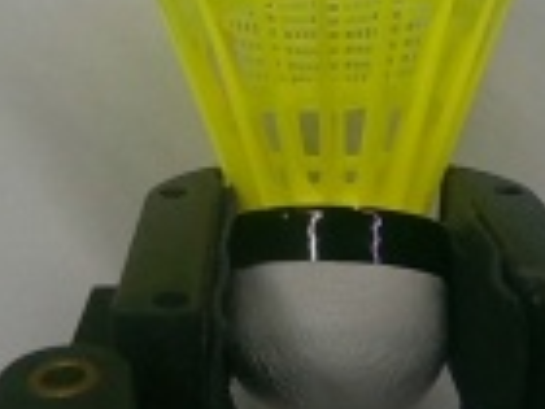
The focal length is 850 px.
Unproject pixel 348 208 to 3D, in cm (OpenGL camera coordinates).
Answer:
(0.7, 0.0, -7.8)

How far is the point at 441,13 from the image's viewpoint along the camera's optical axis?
0.250ft

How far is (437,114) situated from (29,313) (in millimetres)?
72

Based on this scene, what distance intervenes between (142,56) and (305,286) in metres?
0.080

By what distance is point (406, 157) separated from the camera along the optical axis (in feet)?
0.258

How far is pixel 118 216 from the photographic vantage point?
132 millimetres

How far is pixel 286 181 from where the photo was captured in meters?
0.080

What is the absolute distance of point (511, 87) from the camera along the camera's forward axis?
14.4cm

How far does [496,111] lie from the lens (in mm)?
142

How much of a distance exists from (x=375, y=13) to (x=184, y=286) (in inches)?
1.16

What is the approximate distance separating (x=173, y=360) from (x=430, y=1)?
39 millimetres

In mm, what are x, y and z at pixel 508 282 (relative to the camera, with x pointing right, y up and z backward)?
(20, -7, -74)

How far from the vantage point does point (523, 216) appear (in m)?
0.082

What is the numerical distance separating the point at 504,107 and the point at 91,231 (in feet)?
0.232

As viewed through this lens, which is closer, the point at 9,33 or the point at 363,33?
the point at 363,33

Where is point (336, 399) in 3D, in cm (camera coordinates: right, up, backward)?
(0.6, -1.8, -7.7)

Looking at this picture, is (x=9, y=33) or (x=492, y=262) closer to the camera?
(x=492, y=262)

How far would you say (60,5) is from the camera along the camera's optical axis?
0.488ft

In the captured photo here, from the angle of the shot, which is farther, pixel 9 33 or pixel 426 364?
pixel 9 33

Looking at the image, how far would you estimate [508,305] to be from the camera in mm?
72
